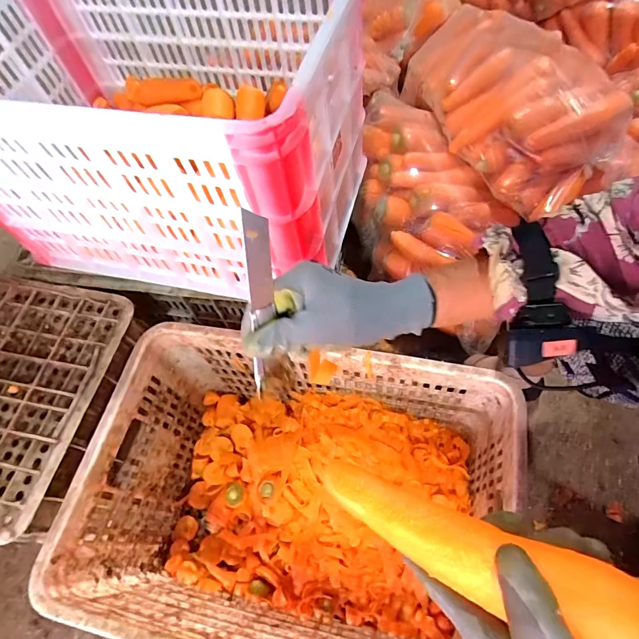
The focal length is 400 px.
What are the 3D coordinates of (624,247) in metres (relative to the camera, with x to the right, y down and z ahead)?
(0.222, -0.051, 0.285)

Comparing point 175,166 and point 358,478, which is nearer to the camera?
point 358,478

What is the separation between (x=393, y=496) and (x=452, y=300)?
157 mm

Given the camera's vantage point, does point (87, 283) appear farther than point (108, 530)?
Yes

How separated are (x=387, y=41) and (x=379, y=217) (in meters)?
0.48

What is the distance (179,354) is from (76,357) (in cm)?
13.5

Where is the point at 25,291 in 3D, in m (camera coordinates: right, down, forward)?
(-0.448, -0.040, 0.642)

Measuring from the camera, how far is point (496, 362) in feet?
2.31

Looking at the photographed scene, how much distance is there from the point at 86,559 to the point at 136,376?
0.756 ft

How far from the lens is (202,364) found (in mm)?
661

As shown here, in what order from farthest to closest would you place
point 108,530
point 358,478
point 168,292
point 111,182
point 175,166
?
1. point 168,292
2. point 108,530
3. point 111,182
4. point 175,166
5. point 358,478

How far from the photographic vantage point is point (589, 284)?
29.0 cm

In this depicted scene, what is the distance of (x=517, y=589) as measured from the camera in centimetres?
20.9

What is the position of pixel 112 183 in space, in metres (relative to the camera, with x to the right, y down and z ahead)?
(-0.230, -0.151, 0.473)

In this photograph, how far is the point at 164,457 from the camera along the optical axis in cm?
64.4

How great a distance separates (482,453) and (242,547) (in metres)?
0.40

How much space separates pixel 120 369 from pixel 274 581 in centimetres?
39.9

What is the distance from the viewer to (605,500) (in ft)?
2.08

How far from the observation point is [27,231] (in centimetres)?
60.5

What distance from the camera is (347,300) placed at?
12.48 inches

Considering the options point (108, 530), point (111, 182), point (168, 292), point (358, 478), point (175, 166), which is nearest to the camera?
point (358, 478)

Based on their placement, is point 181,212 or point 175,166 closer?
point 175,166

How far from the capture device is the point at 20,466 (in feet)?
1.68
